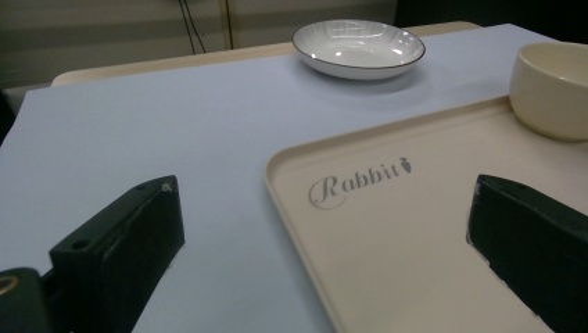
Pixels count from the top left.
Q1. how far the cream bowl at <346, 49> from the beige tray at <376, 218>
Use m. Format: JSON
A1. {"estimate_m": 0.314}

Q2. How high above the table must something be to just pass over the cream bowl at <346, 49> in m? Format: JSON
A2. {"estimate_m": 0.030}

